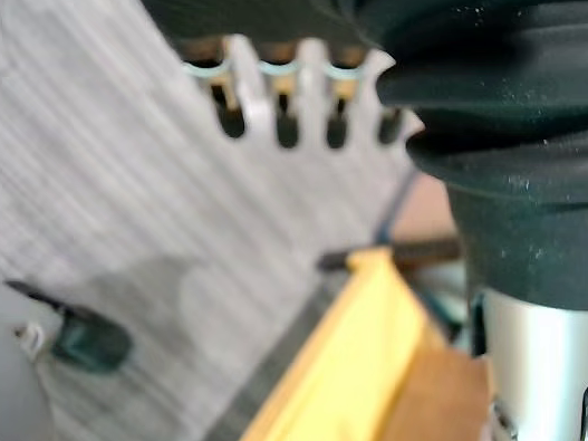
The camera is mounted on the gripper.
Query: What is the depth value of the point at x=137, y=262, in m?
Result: 0.546 metres.
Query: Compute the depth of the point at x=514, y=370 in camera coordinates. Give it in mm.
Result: 66 millimetres.
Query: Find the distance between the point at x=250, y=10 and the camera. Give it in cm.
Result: 8.1 centimetres.
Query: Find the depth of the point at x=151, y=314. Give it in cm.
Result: 54.8 centimetres.
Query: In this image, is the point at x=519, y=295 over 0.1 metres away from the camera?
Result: No.
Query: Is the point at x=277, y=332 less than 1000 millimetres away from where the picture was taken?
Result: Yes.
